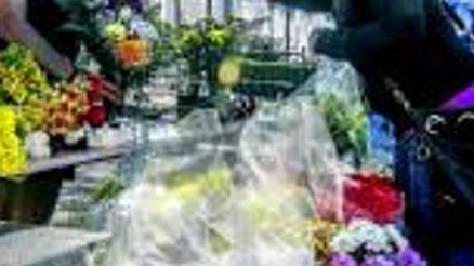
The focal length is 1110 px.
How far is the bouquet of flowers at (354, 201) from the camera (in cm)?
277.3
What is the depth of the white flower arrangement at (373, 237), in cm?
248.4
